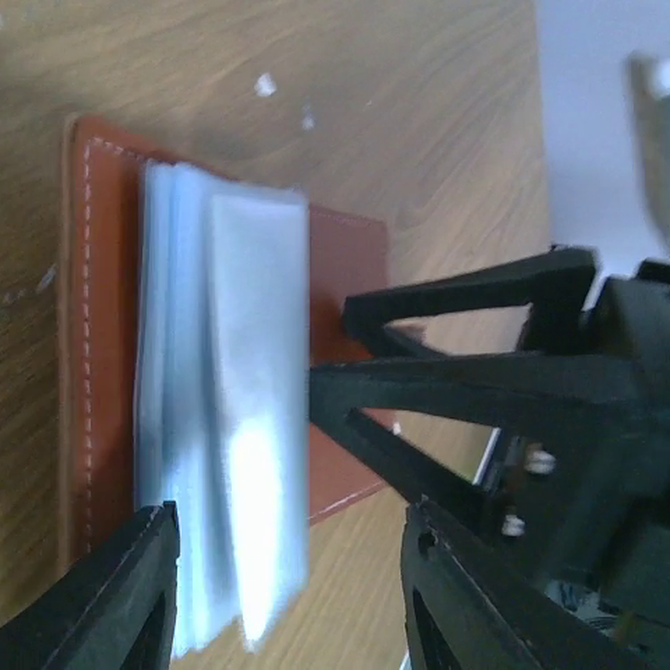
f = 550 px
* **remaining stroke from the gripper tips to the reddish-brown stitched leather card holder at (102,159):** 4.1 centimetres
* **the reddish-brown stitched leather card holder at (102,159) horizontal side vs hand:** left
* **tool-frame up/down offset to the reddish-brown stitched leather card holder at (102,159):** up by 5.8 centimetres
